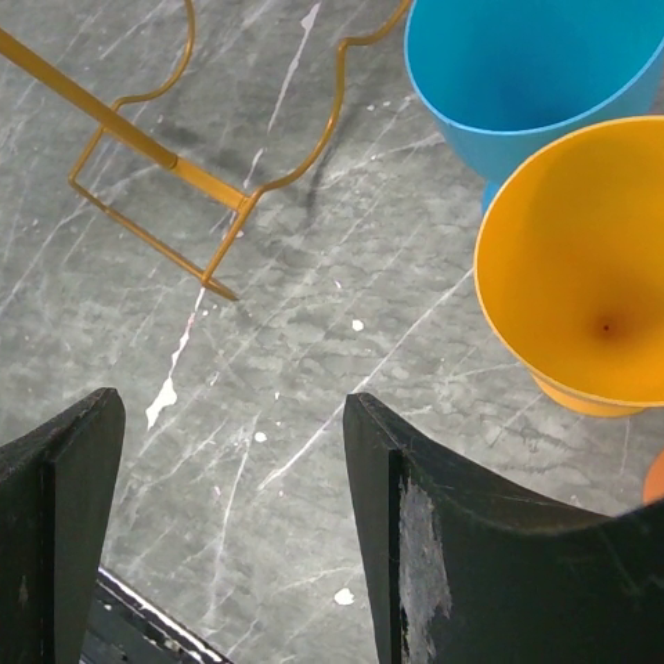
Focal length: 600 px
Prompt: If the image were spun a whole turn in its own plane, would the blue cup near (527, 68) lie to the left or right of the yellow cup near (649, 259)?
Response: Left

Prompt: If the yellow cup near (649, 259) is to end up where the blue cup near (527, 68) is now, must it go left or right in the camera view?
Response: Left

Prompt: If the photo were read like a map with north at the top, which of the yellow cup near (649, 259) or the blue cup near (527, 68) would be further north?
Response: The blue cup

